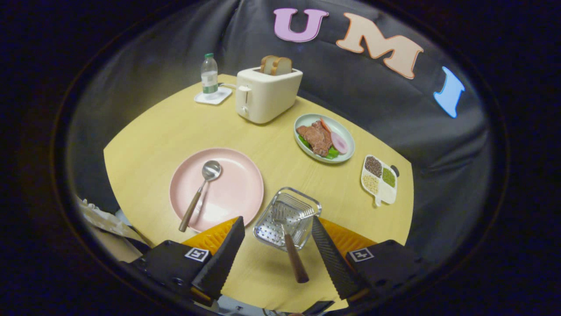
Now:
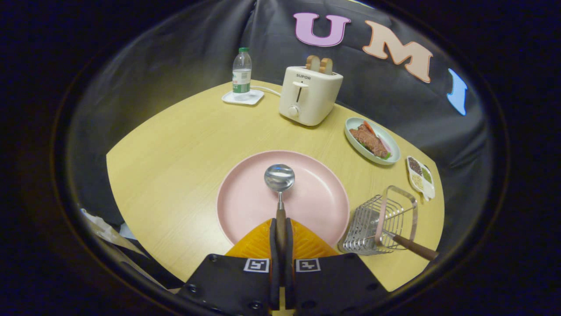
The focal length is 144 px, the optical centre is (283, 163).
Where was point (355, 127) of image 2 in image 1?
[309, 123]
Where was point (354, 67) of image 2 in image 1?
[329, 62]
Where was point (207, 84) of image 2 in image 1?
[190, 80]
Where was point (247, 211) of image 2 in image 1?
[190, 195]
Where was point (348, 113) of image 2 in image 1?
[310, 109]
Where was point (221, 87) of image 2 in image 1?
[195, 87]
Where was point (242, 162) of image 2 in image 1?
[190, 158]
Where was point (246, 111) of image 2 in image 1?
[211, 110]
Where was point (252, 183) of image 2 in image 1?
[196, 174]
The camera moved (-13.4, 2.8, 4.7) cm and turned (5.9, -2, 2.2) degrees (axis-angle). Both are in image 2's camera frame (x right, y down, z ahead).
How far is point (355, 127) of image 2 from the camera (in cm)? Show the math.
Same point in image 1: (309, 123)
Lens distortion: too large to triangulate
Depth ≈ 40.9 cm
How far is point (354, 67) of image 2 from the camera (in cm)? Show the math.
Same point in image 1: (329, 62)
Lens distortion: too large to triangulate
Depth ≈ 41.5 cm
